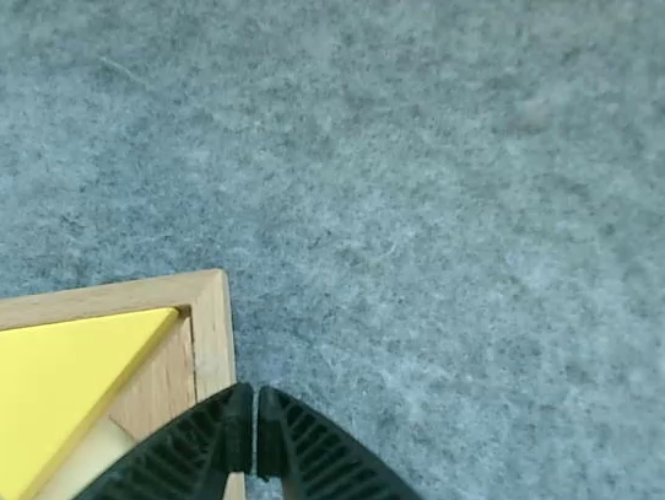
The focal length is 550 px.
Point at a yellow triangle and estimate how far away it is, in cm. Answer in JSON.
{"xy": [11, 396], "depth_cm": 15.4}
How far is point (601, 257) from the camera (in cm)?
14.9
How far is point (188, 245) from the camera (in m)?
0.167
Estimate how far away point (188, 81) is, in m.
0.180
